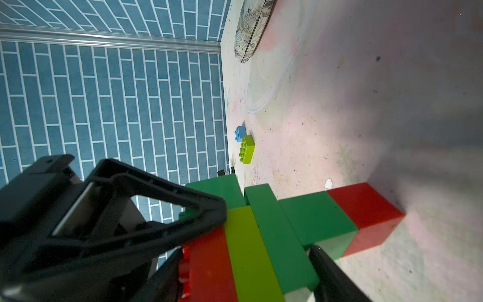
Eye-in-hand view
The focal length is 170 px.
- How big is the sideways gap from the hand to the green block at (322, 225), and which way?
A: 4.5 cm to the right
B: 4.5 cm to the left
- A: 4.5 cm to the right
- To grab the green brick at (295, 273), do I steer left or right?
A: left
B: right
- B: right
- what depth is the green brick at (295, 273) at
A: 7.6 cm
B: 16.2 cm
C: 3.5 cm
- A: 7.6 cm
